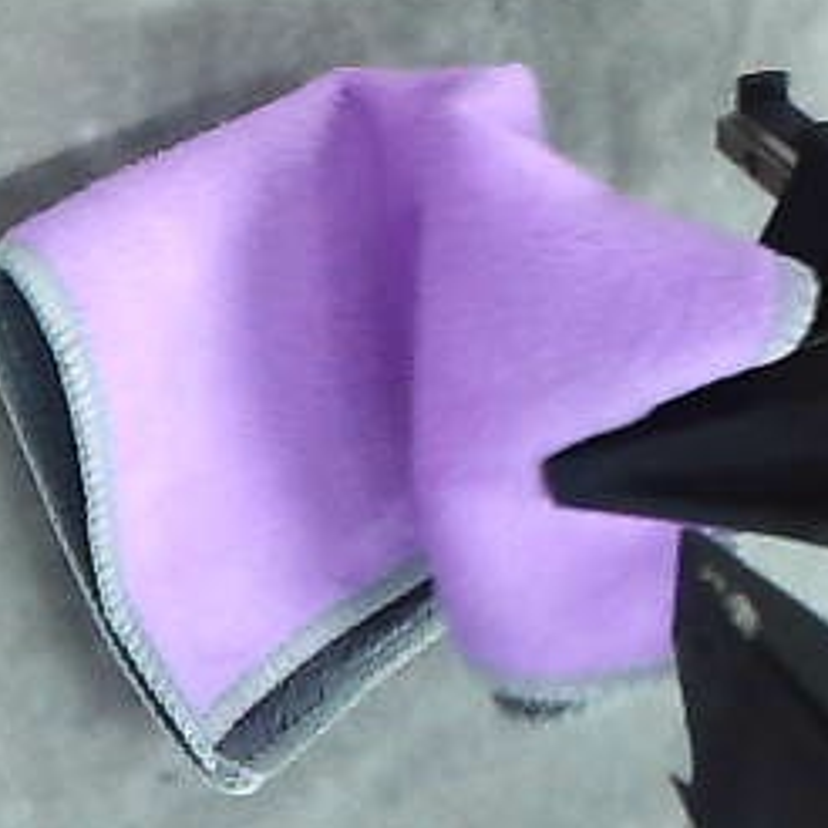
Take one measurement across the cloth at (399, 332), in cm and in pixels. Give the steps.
Real span ≈ 12.3 cm
Edge pixels: (291, 94), (567, 701)
Span in the image = √((567 − 291)² + (701 − 94)²) = 667 px
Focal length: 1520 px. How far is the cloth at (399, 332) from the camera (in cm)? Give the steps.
Depth = focal length × real span ÷ span in the image = 1520 × 12.3 ÷ 667 = 28.0 cm
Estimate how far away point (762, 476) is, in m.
0.232
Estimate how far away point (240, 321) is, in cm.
28.5
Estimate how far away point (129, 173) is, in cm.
28.0
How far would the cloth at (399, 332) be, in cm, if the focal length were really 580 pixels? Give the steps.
Depth = focal length × real span ÷ span in the image = 580 × 12.3 ÷ 667 = 10.7 cm
